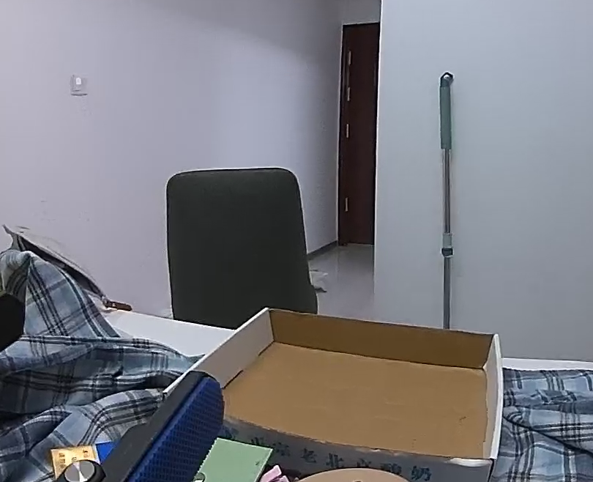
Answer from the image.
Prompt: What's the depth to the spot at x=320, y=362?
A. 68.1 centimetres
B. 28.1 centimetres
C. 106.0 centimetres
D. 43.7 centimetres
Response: D. 43.7 centimetres

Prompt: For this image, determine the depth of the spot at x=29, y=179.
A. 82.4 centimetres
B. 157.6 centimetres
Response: B. 157.6 centimetres

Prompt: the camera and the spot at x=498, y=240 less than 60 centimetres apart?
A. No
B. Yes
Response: A. No

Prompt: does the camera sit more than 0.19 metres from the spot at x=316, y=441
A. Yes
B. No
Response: A. Yes

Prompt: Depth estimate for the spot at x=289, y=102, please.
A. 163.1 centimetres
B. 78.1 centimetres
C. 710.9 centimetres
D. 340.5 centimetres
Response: D. 340.5 centimetres

